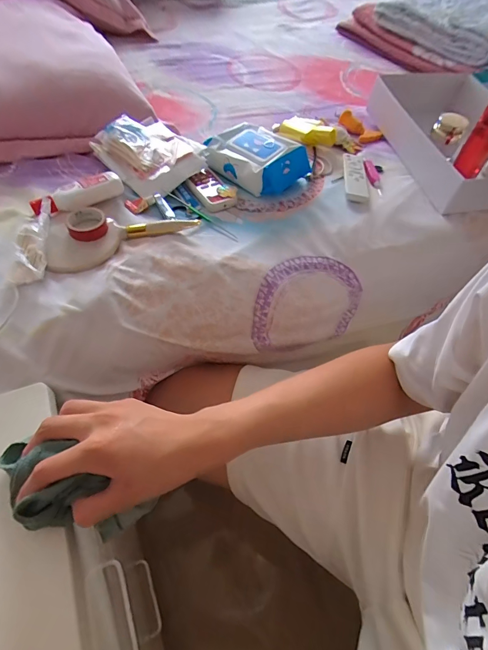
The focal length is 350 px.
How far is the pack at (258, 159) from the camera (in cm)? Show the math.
Opposite edges: (208, 139), (299, 180)
Real size ~ 17.0 cm
Size in pixels = sqrt((299 - 208)**2 + (180 - 139)**2) = 100 px
Distance from the camera = focal length * real size / size in pixels = 350 * 17.0 / 100 = 59.5 cm
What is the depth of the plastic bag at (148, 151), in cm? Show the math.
Opposite edges: (117, 118), (183, 182)
Real size ~ 15.6 cm
Size in pixels = sqrt((183 - 117)**2 + (182 - 118)**2) = 92 px
Distance from the camera = focal length * real size / size in pixels = 350 * 15.6 / 92 = 59.3 cm
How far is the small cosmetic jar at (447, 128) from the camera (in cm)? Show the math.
Opposite edges: (463, 115), (443, 143)
Real size ~ 6.4 cm
Size in pixels = sqrt((463 - 443)**2 + (143 - 115)**2) = 34 px
Distance from the camera = focal length * real size / size in pixels = 350 * 6.4 / 34 = 65.9 cm
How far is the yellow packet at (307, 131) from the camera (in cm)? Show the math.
Opposite edges: (278, 127), (336, 137)
Real size ~ 11.4 cm
Size in pixels = sqrt((336 - 278)**2 + (137 - 127)**2) = 59 px
Distance from the camera = focal length * real size / size in pixels = 350 * 11.4 / 59 = 67.6 cm
